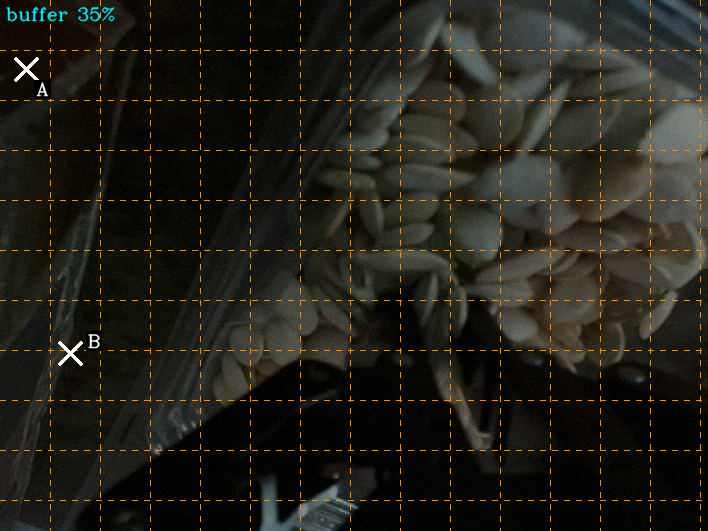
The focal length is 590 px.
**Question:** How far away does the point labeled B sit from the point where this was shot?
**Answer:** ~27.9 centimetres

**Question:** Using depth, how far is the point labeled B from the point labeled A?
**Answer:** ~18.2 centimetres

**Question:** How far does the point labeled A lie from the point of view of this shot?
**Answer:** ~13.1 centimetres

